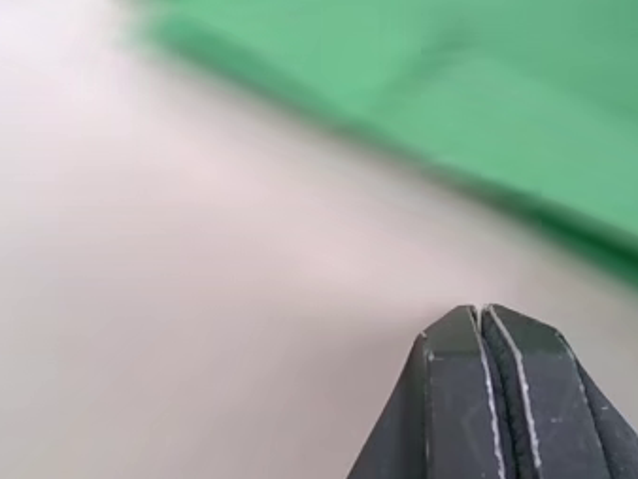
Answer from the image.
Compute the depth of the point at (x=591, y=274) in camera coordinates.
4.1 in

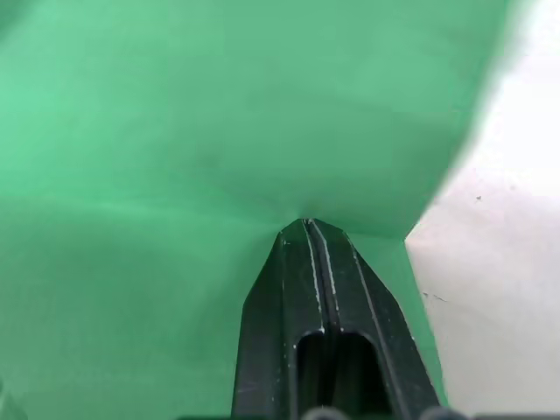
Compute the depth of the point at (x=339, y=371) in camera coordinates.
2.4 in

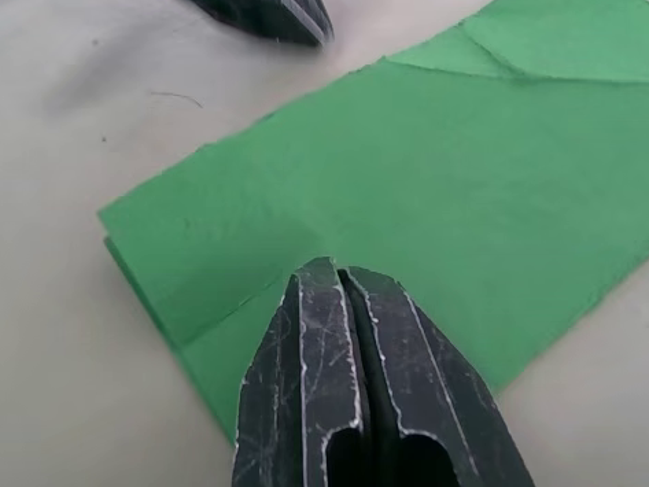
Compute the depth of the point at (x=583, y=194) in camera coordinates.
5.0 in

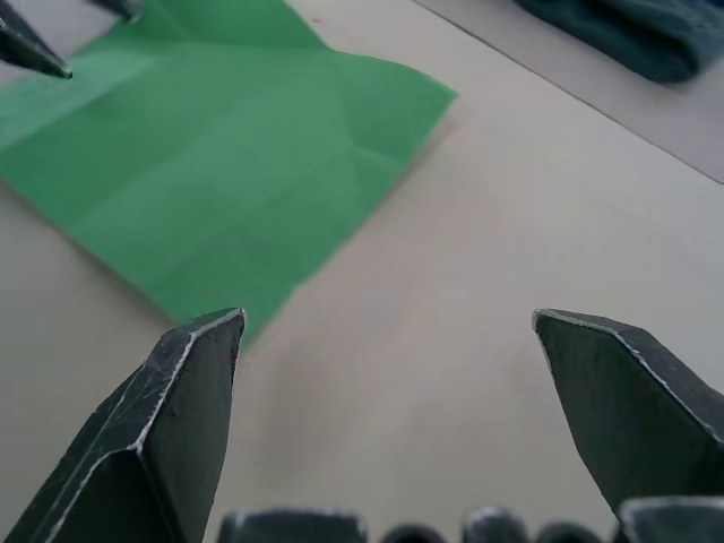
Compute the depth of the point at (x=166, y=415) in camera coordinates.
2.4 in

